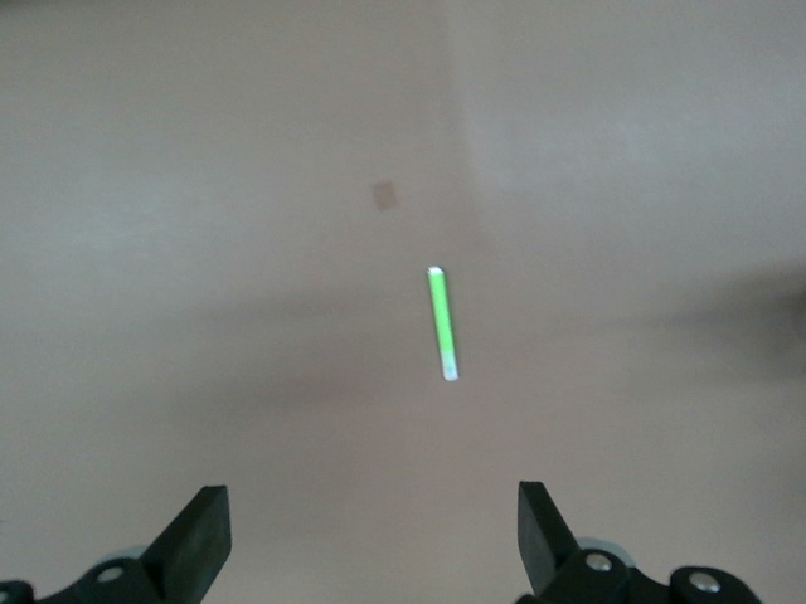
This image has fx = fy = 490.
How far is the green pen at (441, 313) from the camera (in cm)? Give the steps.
Actual span: about 13.8 cm
Edges: (434, 265), (451, 380)
Apparent span = sqrt((451 - 434)^2 + (380 - 265)^2) = 116 px
Distance = focal length * actual span / apparent span = 490 * 13.8 / 116 = 58.3 cm
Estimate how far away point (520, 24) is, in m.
0.506
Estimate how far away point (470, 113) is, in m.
0.526
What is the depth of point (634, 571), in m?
0.105
